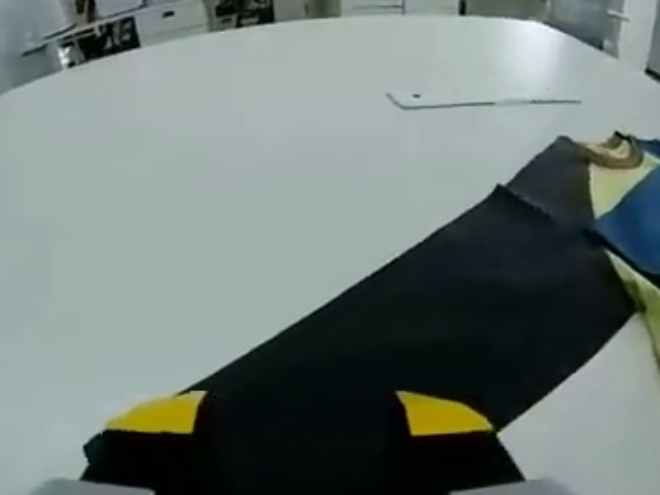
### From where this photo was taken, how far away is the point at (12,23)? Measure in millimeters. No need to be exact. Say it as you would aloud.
One thousand five hundred forty-six millimetres.

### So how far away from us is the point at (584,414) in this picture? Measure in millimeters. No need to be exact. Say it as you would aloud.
One hundred sixty-one millimetres.

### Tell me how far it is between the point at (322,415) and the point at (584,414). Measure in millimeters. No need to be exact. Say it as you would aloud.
One hundred thirty-eight millimetres.

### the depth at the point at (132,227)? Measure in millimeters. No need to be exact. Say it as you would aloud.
Two hundred eighty-two millimetres.

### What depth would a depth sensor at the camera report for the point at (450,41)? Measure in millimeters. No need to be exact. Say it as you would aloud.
Six hundred eighty millimetres.

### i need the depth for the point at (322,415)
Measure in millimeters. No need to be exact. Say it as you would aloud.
One hundred seventy-one millimetres.

